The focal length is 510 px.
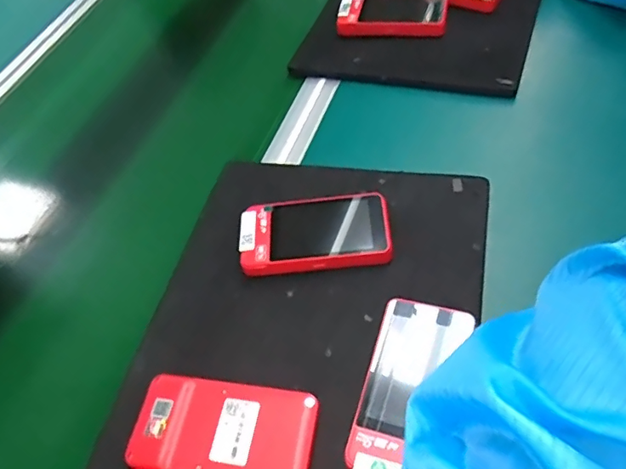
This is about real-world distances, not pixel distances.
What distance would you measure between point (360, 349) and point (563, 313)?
0.136 metres

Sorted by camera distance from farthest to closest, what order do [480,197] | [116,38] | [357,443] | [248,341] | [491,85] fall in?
1. [116,38]
2. [491,85]
3. [480,197]
4. [248,341]
5. [357,443]

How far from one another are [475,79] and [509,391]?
14.19 inches

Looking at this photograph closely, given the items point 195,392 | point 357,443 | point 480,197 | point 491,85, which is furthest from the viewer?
point 491,85

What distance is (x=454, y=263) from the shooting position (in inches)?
15.58

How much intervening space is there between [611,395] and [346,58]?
429mm

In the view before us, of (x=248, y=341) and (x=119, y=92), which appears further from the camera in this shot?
(x=119, y=92)

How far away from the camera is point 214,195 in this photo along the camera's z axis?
474mm

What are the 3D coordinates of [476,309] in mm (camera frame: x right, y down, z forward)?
(117, 54, 365)

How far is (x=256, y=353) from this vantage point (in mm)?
377

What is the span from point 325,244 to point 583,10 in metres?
0.419

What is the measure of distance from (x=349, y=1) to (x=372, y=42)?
68mm

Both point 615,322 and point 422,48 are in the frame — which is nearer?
point 615,322

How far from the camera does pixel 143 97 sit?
109.2cm

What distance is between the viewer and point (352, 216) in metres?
0.424

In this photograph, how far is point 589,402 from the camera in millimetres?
248

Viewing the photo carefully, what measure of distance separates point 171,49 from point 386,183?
82.6cm

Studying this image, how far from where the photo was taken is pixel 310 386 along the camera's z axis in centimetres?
35.2

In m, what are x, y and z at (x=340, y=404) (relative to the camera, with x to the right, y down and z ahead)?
(0.018, 0.113, 0.339)

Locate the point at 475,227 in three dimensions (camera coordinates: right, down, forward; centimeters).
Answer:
(13.1, -0.6, 41.1)

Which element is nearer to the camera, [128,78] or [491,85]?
[491,85]

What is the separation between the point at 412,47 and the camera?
55.7 cm

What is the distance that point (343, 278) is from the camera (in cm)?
40.2
